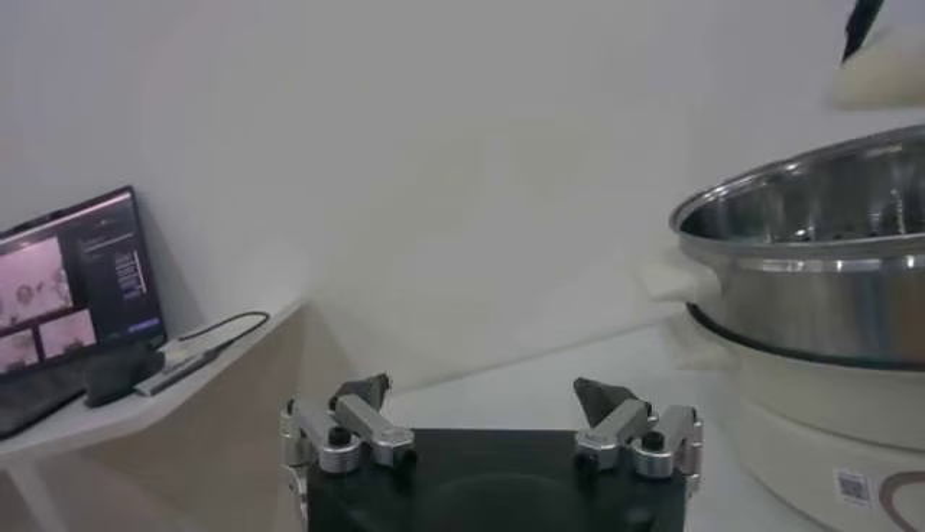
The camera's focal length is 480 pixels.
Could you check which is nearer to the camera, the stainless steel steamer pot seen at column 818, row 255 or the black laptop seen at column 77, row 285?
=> the stainless steel steamer pot
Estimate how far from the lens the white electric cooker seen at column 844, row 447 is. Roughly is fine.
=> around 291 mm
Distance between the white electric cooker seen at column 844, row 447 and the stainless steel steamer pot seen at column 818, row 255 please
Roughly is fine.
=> around 131 mm
